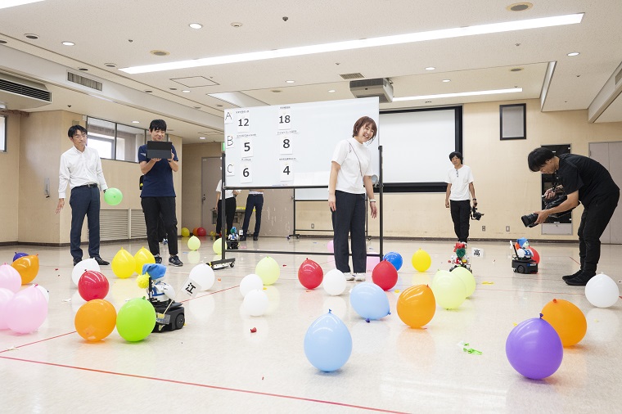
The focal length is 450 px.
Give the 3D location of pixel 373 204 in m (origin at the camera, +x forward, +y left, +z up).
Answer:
(4.15, -0.58, 0.03)

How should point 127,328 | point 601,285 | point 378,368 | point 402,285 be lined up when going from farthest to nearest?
1. point 402,285
2. point 601,285
3. point 127,328
4. point 378,368

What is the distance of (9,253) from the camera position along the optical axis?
298 inches

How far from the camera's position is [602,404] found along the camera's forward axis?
55.9 inches

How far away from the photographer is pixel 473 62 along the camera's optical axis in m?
6.86

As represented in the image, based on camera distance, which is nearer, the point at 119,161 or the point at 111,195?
the point at 111,195

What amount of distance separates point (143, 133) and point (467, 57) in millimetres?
7792

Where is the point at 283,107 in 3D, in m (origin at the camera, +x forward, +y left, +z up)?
(4.89, 0.30, 1.08)

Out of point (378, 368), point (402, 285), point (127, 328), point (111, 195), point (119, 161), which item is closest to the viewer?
point (378, 368)

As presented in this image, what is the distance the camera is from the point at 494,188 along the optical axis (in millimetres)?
10094

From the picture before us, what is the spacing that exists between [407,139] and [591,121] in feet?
12.5

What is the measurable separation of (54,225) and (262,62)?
5522 mm

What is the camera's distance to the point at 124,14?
16.8 feet

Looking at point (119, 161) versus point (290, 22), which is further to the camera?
point (119, 161)

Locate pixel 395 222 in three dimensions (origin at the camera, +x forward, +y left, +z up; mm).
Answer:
(10906, -2049, -386)

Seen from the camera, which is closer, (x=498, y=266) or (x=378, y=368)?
(x=378, y=368)

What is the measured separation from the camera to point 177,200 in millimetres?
11922

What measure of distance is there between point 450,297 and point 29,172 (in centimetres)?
932

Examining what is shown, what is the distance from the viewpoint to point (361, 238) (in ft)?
13.0

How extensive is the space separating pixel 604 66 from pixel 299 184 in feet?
17.7

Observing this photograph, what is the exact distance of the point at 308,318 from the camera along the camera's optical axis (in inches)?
104

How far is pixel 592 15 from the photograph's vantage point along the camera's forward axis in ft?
16.7

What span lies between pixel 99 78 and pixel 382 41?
4.88 metres
